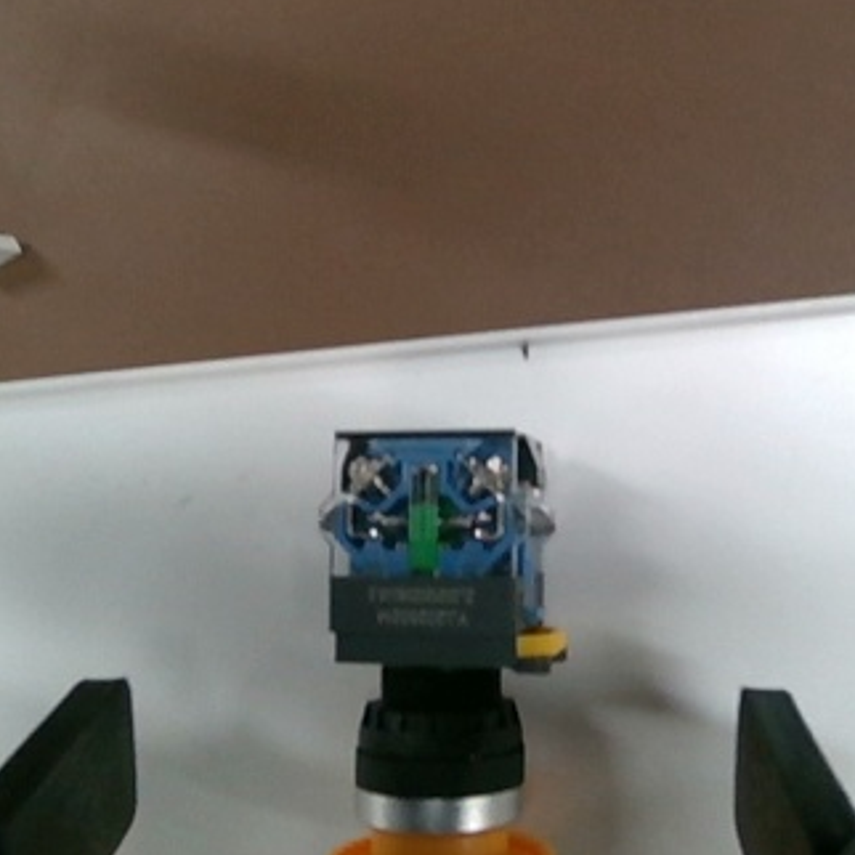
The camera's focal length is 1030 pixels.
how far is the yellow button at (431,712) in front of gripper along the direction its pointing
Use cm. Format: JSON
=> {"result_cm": 1.4}
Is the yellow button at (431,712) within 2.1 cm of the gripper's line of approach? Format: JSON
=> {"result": true}
